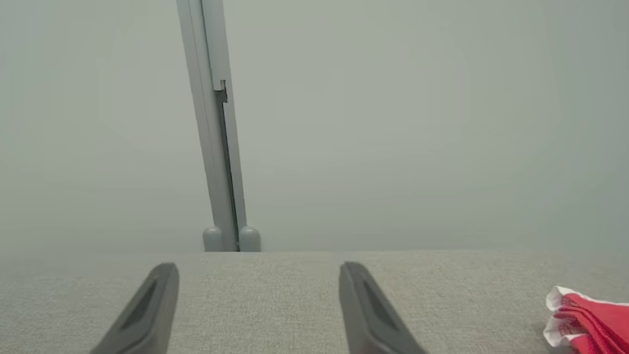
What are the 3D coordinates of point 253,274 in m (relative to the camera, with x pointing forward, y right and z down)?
(0.374, -0.060, 0.093)

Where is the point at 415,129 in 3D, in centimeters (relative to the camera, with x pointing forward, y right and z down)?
(68.3, 15.3, -7.2)

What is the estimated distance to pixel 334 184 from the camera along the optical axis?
71.7 cm

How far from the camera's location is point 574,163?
0.70m

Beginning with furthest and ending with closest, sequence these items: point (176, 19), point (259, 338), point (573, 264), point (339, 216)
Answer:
point (339, 216) > point (176, 19) > point (573, 264) > point (259, 338)

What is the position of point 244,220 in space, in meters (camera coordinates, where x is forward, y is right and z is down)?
(0.748, -0.136, 0.081)

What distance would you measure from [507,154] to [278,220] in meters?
0.39

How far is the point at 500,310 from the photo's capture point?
328 millimetres

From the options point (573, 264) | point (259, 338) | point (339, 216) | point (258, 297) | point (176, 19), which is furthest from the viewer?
point (339, 216)

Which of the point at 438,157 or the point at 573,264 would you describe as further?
the point at 438,157

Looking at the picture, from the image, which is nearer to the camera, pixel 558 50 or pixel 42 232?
pixel 558 50

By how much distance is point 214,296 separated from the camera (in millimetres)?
334

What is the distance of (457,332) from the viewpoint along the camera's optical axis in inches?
11.83

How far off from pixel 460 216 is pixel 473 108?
7.15 inches

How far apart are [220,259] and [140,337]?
1.140ft

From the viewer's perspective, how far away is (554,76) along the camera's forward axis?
656 millimetres

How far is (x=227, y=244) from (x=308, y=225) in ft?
0.55

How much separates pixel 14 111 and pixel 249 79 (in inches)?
17.20

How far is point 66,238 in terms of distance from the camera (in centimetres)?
76.0

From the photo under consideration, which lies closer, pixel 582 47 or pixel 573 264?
pixel 573 264

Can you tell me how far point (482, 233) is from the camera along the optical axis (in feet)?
2.45

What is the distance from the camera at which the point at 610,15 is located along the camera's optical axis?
628 mm

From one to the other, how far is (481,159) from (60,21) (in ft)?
2.33
